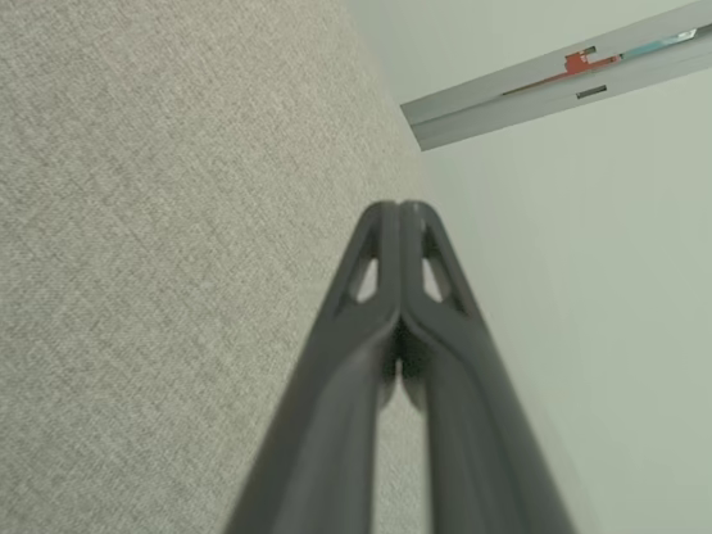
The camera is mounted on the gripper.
- Estimate depth: pixel (439, 23). Answer in centimeters. Use a full sentence.
- Pixel (439, 23) is at a depth of 70.6cm.
- What depth would a depth sensor at the camera report for pixel (90, 161)? Answer in centimeters. Use a full sentence.
- From the lens, pixel (90, 161) is about 19.2cm away.
- Quick sanity check: pixel (177, 461) more than 8.2cm out from the camera?
- yes
